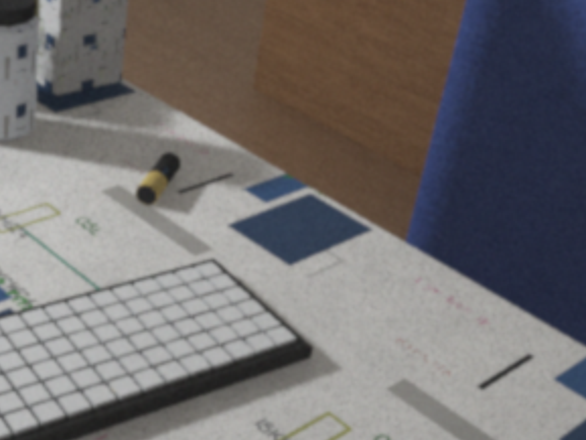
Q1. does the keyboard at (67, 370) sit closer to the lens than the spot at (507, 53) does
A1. yep

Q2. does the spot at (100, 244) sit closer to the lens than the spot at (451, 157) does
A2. yep

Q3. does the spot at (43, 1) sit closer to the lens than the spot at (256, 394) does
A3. nope

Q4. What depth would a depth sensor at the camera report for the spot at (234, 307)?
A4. 80.5 cm

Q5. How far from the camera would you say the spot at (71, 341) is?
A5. 74.0 cm

